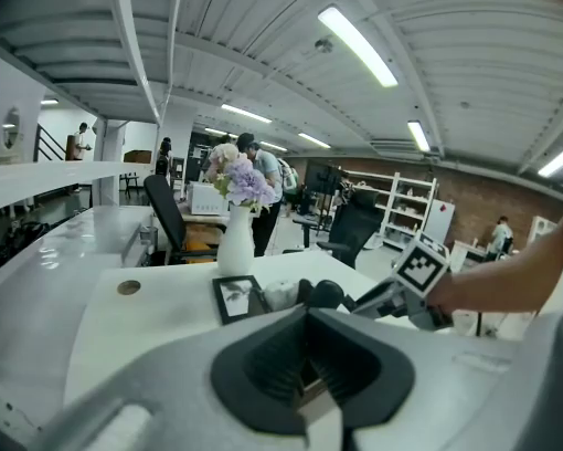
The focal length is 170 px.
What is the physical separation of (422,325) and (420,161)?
197.00 inches

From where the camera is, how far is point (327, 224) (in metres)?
4.161

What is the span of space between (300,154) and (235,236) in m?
5.541

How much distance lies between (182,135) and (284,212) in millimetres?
3807

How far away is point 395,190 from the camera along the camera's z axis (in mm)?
3706

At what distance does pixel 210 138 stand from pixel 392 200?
5735 millimetres

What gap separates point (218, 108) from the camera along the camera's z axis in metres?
4.089

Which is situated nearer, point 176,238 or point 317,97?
point 176,238

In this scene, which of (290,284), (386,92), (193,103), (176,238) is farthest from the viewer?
(193,103)

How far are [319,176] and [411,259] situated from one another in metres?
3.783

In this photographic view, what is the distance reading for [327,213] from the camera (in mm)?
4027

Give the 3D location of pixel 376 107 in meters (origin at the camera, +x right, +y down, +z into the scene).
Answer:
(1.763, -2.276, 2.477)

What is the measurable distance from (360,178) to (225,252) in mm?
5104

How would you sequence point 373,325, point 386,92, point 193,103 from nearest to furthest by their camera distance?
point 373,325
point 386,92
point 193,103

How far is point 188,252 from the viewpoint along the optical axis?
0.765 m

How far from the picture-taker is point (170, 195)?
38.66 inches

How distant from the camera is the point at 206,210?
1395mm

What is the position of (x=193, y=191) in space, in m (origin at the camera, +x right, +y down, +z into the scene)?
(-0.727, -0.276, 1.300)

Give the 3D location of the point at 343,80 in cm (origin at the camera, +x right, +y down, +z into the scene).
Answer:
(93.5, -234.7, 204.8)

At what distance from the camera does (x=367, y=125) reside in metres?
3.328

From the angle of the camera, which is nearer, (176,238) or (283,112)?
(176,238)

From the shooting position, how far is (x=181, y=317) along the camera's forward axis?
28.5 centimetres
